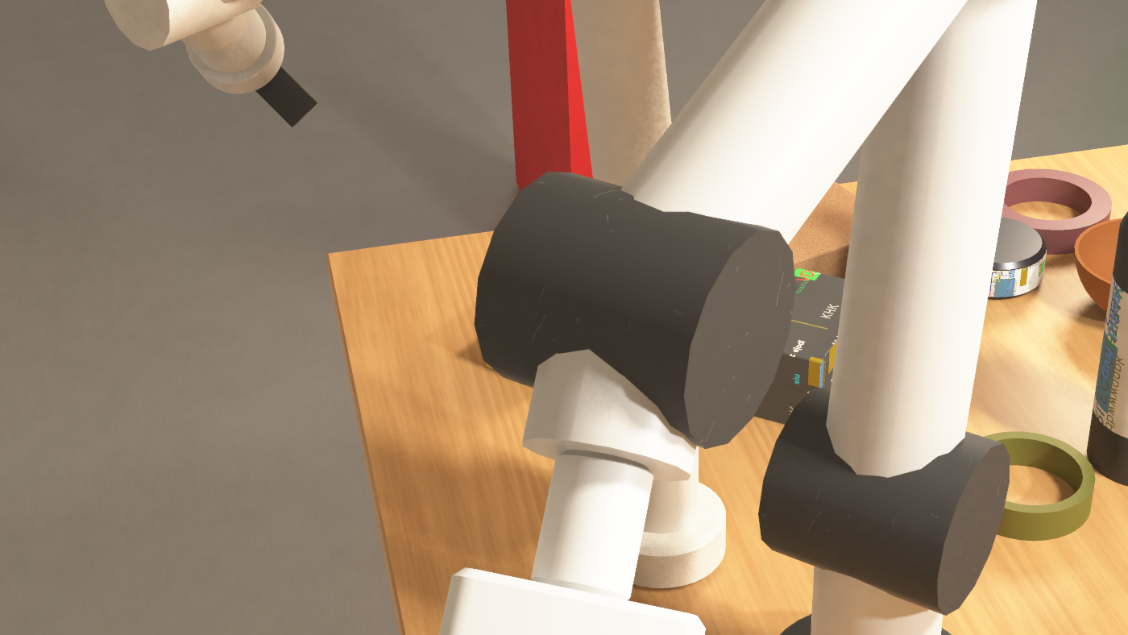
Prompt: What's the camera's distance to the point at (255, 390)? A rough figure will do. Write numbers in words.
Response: two hundred fifty-nine centimetres

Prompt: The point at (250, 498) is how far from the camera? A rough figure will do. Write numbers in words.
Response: two hundred thirty-eight centimetres

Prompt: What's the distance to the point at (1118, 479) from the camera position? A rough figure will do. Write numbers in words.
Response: one hundred twenty-eight centimetres

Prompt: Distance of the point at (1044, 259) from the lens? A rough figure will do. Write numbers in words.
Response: one hundred forty-nine centimetres

